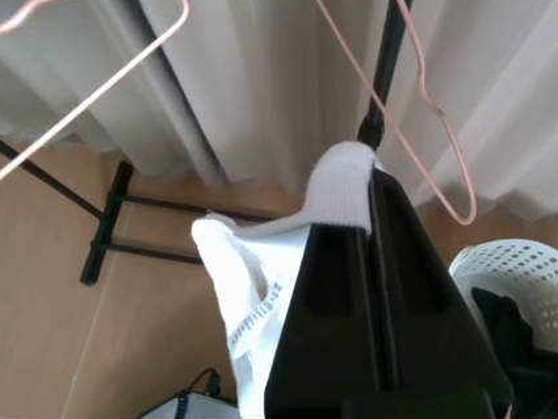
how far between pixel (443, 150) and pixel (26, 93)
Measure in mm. approximately 1013 mm
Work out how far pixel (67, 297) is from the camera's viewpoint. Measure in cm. approximately 128.7 cm
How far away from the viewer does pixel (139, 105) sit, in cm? approximately 106.5 cm
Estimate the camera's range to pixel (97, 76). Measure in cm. approximately 92.0 cm
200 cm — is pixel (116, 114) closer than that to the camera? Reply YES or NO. YES
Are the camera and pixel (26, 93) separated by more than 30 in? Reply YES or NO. YES
